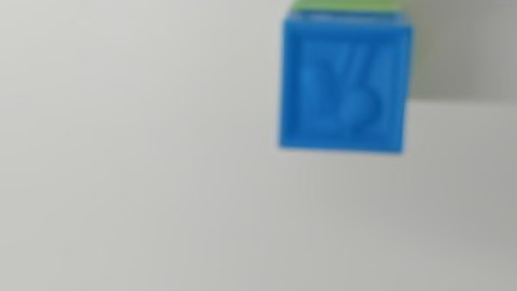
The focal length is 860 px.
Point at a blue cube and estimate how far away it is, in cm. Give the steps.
Location: (348, 59)
Edges: (284, 77), (408, 82)
Apparent size = sqrt((408 - 284)^2 + (82 - 77)^2) = 124 px
Real size ≈ 5.2 cm
Distance = focal length * real size / apparent size = 860 * 5.2 / 124 = 36.1 cm
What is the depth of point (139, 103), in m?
0.474
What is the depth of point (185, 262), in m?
0.499
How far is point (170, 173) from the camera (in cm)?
48.4
